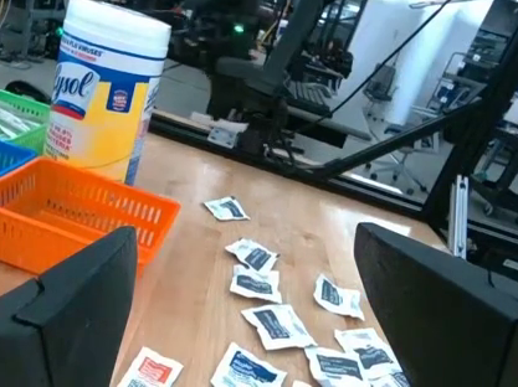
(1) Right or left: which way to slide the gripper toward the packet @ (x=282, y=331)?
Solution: Right
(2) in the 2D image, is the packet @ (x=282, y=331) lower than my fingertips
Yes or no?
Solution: Yes
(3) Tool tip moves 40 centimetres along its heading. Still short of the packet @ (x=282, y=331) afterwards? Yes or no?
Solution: No
